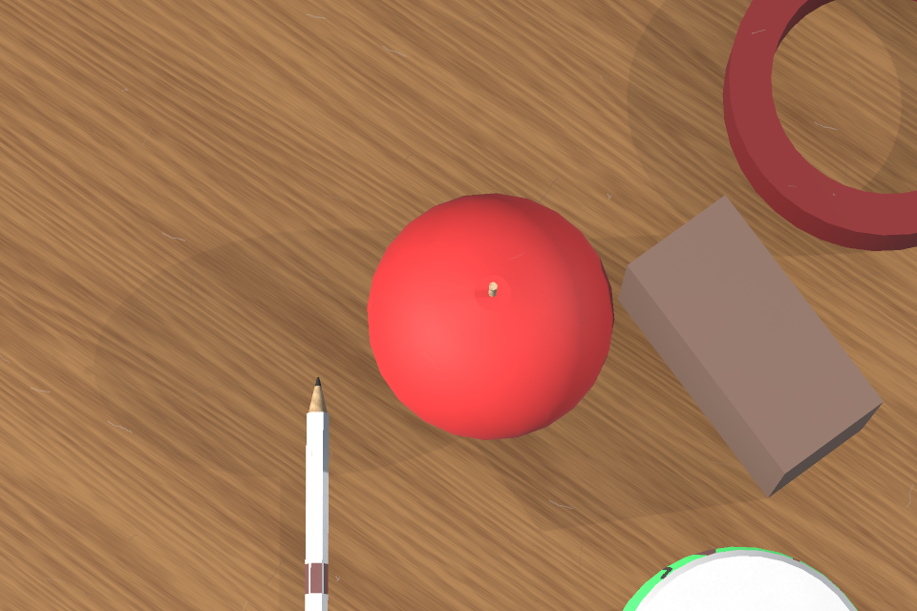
the block at (747,346) actual length - 9 cm.
the block at (747,346) depth estimate - 104 cm.
